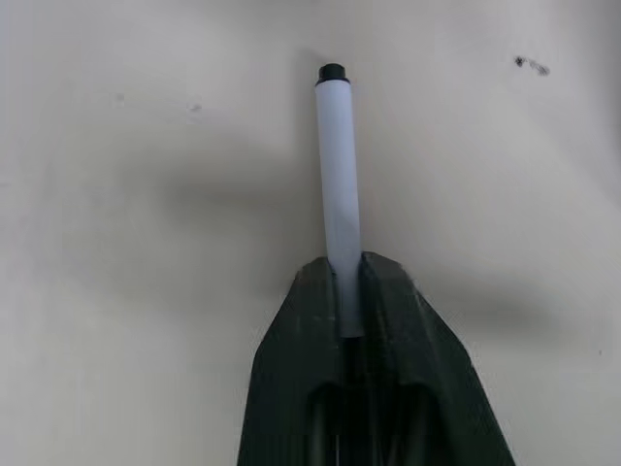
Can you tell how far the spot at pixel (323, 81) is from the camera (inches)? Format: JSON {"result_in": 3.7}
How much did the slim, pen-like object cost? Can't tell from the photo
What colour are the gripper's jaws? Black or very dark
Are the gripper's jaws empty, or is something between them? A slim, pen-like object is between the jaws.
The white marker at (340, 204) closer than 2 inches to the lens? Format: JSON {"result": false}
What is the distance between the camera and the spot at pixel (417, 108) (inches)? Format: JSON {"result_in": 4.2}
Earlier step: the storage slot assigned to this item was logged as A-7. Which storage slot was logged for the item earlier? A-7
